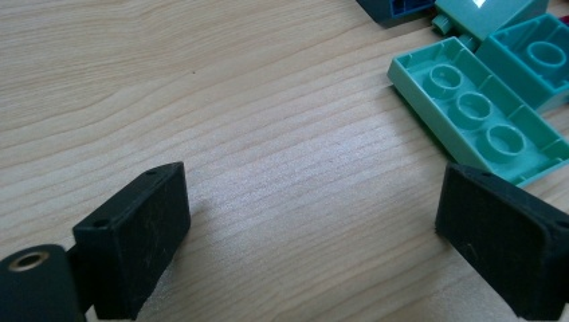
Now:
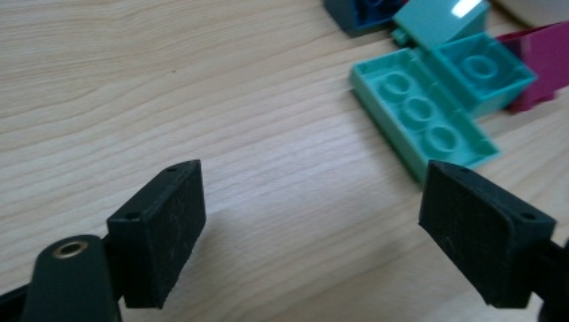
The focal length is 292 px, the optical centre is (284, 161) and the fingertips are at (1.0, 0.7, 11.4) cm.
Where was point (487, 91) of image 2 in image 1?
[559, 83]
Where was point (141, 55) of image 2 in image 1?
[158, 56]
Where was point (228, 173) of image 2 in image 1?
[257, 183]
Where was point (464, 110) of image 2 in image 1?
[528, 107]
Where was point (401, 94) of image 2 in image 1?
[451, 89]
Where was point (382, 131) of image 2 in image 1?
[430, 132]
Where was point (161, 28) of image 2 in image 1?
[179, 26]
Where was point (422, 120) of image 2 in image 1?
[477, 118]
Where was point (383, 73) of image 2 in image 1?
[427, 65]
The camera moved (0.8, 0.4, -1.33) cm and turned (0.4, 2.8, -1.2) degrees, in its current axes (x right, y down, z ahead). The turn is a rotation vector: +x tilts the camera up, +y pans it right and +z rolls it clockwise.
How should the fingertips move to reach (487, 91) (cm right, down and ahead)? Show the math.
In image 1: (559, 83)
Lens distortion: small
Corrected for the turn = (559, 83) rotated by (-0.4, -2.8, 1.2) degrees = (534, 94)
Parallax in x = 534 − 487 = 47 px
Pixels from centre = 534 − 284 = 250 px
Depth = (focal length × move right − pixels from centre × move ahead) / parallax = (292 × 0.8 − 250 × (-1.33)) / 47 = (233.6 − (-332.5)) / 47 = 566.1 / 47 = 12.0 cm
Right of the camera = (x − centre x) × depth / focal length = (487 − 284) × 12.0 / 292 = 8.3 cm
Down from the camera = (y − centre y) × depth / focal length = (91 − 161) × 12.0 / 292 = -2.9 cm
From the fingertips = (right, down, depth) − fingertips = (8.3, -2.9, 12.0) − (1.0, 0.7, 11.4) = (7.3, -3.6, 0.6) cm
Would the fingertips close on that exact spot? no
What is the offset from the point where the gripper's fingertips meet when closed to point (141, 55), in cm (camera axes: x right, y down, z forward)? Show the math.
In image 1: (158, 56)
Lens distortion: small
Corrected for the turn = (158, 56) rotated by (-0.4, -2.8, 1.2) degrees = (143, 53)
Parallax in x = 143 − 141 = 2 px, too small to triangulate
Depth ≈ 14.7 cm
Right of the camera = (x − centre x) × depth / focal length = (141 − 284) × 14.7 / 292 = -7.2 cm
Down from the camera = (y − centre y) × depth / focal length = (55 − 161) × 14.7 / 292 = -5.3 cm
From the fingertips = (right, down, depth) − fingertips = (-7.2, -5.3, 14.7) − (1.0, 0.7, 11.4) = (-8.2, -6.0, 3.3) cm
Would the fingertips close on that exact spot? no
